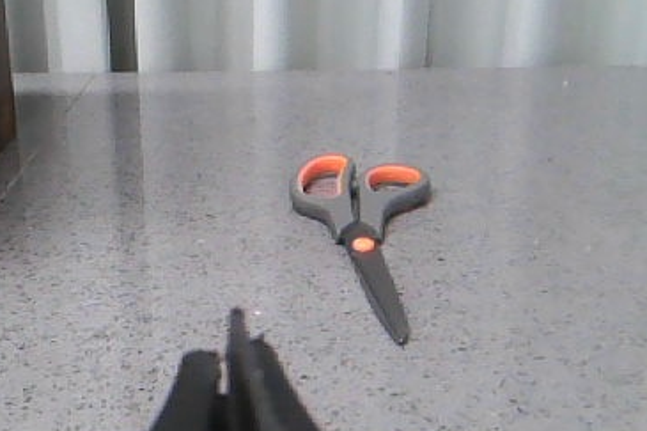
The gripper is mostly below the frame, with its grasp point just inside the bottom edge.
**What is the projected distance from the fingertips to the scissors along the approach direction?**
0.335 m

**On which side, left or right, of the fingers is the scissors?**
right

